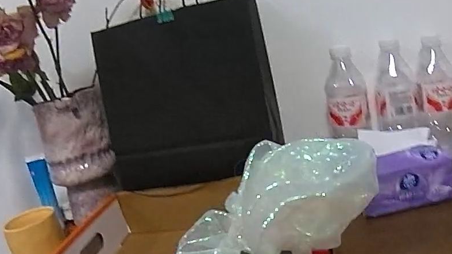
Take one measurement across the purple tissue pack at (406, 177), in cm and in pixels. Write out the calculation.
True size ~ 8.1 cm
Endpoints: (400, 150), (414, 207)
Apparent size = sqrt((414 - 400)**2 + (207 - 150)**2) = 59 px
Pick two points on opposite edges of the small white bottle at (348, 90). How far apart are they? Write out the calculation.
True size ~ 6.4 cm
Endpoints: (326, 93), (367, 89)
Apparent size = sqrt((367 - 326)**2 + (93 - 89)**2) = 41 px
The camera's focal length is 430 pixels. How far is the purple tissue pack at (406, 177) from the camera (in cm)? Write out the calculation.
Depth = focal length * true size / apparent size = 430 * 8.1 / 59 = 59.0 cm
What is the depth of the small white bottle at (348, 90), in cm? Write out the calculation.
Depth = focal length * true size / apparent size = 430 * 6.4 / 41 = 67.1 cm
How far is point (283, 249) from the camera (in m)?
0.14
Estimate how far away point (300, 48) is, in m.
0.68
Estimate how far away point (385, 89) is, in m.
0.63
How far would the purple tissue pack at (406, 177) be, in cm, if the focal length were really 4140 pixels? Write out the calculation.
Depth = focal length * true size / apparent size = 4140 * 8.1 / 59 = 568.4 cm
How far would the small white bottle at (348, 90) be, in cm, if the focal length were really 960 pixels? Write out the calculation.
Depth = focal length * true size / apparent size = 960 * 6.4 / 41 = 149.9 cm
